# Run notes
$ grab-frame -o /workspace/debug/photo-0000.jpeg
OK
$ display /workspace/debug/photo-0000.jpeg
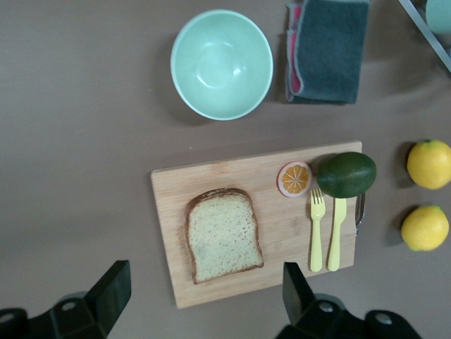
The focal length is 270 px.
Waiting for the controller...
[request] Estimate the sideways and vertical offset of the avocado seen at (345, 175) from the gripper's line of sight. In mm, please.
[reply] right: 177, then up: 28
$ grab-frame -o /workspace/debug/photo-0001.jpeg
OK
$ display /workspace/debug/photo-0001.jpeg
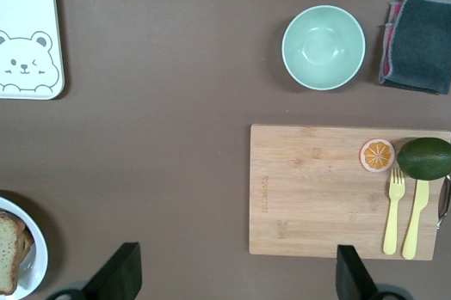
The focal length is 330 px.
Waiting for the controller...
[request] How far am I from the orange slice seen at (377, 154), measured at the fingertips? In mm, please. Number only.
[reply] 431
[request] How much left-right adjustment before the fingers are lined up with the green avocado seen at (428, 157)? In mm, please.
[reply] right: 257
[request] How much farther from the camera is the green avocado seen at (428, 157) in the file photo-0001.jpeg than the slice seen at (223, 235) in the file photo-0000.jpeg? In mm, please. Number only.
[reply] 77
